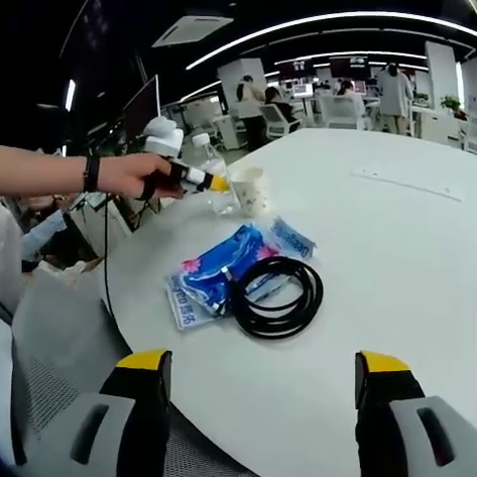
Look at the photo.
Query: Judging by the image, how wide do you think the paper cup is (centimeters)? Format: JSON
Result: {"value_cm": 5.8}
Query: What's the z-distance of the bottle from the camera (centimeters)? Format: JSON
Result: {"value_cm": 42.3}
